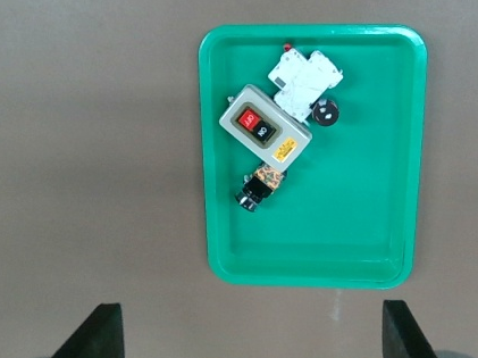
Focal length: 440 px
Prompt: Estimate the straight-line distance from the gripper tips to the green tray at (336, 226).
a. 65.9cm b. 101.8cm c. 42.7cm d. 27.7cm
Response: c

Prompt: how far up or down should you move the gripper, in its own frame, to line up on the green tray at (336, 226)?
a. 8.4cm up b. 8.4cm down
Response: b

